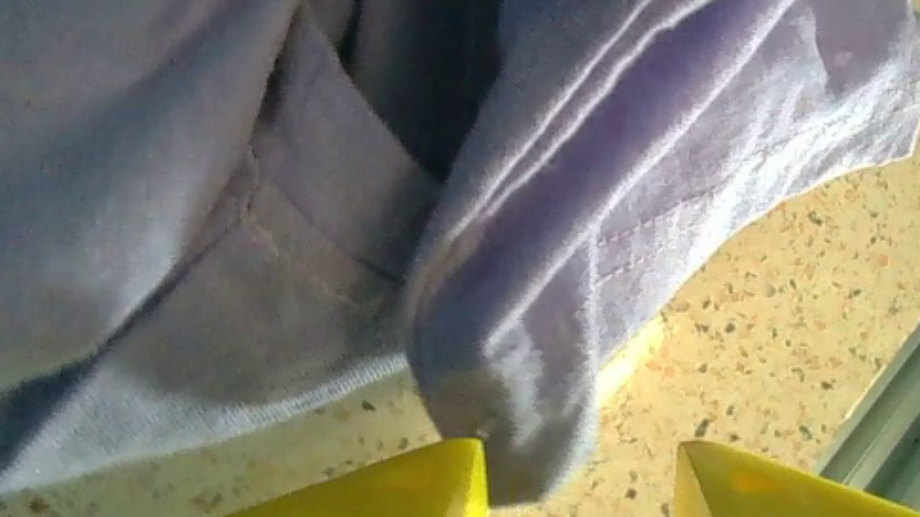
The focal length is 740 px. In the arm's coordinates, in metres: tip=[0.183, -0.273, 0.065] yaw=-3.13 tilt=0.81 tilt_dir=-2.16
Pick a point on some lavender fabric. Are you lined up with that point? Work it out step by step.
Lavender fabric: pixel (373, 63)
Spot straight below the gripper: (537, 465)
Gap right in the image ≈ -0.020 m
Gap up in the image ≈ 0.062 m
Image right, in the arm's axes = (cos(yaw), sin(yaw)) = (cos(-3.13), sin(-3.13)) = (-1.000, -0.012)
Image up, in the arm's axes = (-sin(yaw), cos(yaw)) = (0.012, -1.000)
Move = gap right × image right + gap up × image up = -0.020 × (-1.000, -0.012) + 0.062 × (0.012, -1.000) = (0.021, -0.062) m
Target = tip + move = (0.183, -0.273) + (0.021, -0.062) = (0.204, -0.335) m
Distance to move = √(0.021² + (-0.062)²) = 0.065 m
Lined up (within 0.02 m)? 0.065 ≥ 0.02, so no
